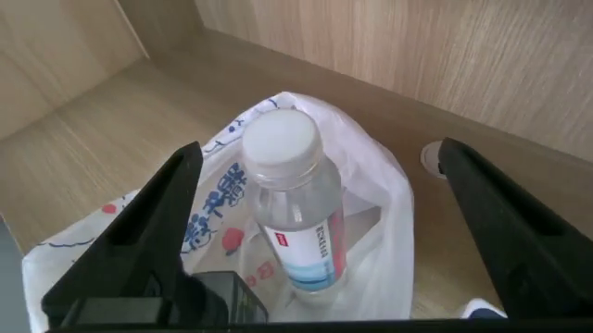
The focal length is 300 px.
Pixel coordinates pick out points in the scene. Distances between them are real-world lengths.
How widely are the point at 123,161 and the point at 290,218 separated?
0.37 m

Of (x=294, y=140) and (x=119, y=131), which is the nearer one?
(x=294, y=140)

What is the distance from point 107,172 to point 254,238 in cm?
25.5

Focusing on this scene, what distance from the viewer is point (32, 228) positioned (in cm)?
38.1

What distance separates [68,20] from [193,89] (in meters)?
0.23

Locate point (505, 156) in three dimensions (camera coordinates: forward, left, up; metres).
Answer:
(0.356, -0.245, 0.007)

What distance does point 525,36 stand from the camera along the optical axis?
301 mm

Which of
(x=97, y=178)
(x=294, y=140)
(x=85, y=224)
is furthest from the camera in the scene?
(x=97, y=178)

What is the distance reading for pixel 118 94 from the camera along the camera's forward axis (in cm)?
55.0

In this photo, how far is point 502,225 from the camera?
0.08 metres

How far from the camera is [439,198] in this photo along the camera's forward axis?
1.089ft

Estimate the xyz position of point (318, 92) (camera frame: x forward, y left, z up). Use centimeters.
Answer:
(48.0, -3.4, 11.1)

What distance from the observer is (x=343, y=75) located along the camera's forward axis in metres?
0.49

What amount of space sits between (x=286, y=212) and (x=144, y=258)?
0.09m

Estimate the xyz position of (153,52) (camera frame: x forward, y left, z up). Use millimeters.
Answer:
(605, 288, 222)

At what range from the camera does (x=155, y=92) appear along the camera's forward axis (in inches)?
21.10

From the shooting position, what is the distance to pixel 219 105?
1.606 feet

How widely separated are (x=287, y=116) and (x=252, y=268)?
214mm

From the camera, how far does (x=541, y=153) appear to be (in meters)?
0.35

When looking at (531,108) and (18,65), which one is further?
(18,65)

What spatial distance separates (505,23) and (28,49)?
0.67m

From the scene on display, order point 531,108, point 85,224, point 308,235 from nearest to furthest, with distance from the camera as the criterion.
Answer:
1. point 308,235
2. point 85,224
3. point 531,108

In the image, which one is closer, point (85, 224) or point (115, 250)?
point (115, 250)
